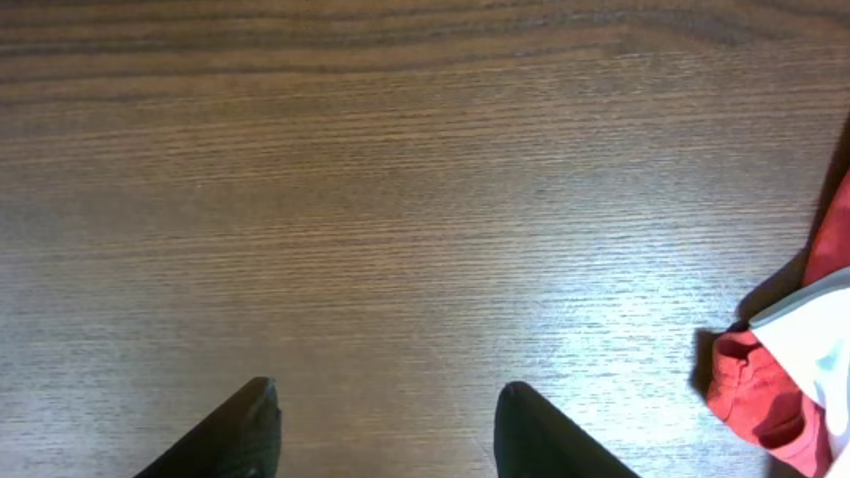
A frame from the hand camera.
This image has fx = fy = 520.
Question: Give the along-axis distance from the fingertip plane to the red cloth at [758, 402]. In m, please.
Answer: It's 0.105 m.

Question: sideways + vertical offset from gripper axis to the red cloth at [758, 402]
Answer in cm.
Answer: Go 16.9 cm to the right and 10.1 cm down.

